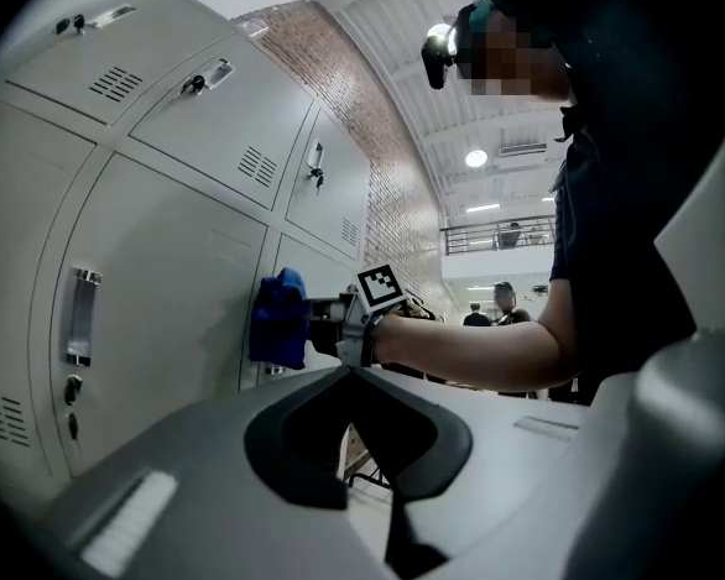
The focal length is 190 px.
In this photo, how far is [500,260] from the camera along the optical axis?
408.9 cm

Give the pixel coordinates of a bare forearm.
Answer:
(474,348)

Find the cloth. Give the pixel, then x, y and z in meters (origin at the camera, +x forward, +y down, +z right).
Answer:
[277,320], at (0.263, 0.048, -0.126)

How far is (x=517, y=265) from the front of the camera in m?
3.845

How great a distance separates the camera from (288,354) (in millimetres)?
266

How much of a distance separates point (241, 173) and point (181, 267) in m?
0.184

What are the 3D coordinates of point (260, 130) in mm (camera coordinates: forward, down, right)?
(264, -314, -198)

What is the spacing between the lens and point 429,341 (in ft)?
0.871

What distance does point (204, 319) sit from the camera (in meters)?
0.201

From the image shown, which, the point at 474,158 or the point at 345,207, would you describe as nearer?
the point at 345,207

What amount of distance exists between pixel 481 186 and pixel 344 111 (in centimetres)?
429.9

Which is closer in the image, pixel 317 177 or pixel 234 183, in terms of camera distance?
pixel 234 183

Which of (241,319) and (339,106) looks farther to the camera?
(339,106)

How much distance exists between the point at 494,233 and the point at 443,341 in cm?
543.5

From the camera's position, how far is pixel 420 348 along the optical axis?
26.8cm

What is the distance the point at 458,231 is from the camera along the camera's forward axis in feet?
15.588

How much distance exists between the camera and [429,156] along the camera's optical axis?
12.112ft

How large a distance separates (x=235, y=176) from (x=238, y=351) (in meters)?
0.281

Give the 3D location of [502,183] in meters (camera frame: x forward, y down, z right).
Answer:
(3.749, -2.651, 3.634)
